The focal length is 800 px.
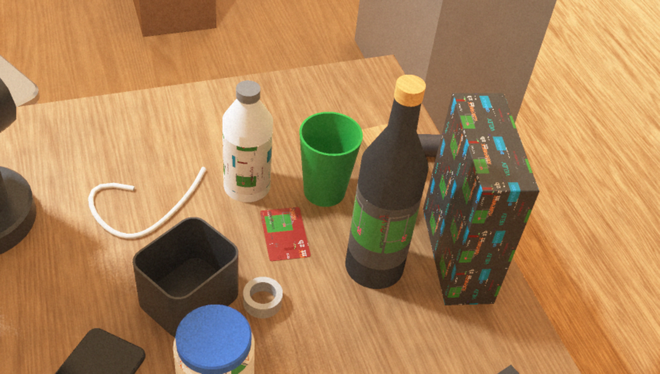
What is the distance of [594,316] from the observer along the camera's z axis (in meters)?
1.442

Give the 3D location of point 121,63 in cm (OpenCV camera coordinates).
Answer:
(-70.5, -41.6, 270.3)

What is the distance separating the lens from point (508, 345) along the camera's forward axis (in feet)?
3.169

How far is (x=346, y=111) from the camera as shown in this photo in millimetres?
1230

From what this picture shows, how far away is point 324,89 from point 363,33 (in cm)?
158.9

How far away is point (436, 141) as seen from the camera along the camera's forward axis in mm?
1155

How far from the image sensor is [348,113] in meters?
1.228

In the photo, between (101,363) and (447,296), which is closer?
(101,363)

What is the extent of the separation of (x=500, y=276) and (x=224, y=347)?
0.352m

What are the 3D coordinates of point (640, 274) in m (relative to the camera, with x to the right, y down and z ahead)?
(0.501, 0.141, 1.294)

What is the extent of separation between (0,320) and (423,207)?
0.553m

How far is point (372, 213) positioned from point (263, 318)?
0.188 m

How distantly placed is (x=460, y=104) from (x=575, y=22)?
0.512 meters

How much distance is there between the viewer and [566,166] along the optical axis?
144.4 centimetres

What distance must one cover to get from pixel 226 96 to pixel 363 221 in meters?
0.403

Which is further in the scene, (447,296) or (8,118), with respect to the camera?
(447,296)

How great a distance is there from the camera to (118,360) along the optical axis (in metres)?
0.900

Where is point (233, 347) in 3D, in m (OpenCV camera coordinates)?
(-0.097, 0.161, 0.809)

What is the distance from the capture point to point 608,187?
1335 mm

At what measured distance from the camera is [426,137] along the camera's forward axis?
1.157 m
